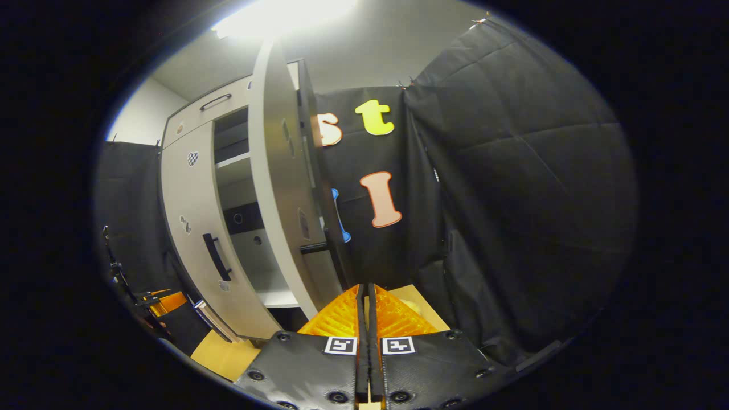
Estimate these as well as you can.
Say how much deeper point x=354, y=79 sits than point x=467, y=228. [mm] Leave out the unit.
145
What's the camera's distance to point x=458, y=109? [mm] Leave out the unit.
588
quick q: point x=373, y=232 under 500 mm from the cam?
No.
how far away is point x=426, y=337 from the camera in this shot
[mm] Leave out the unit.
59
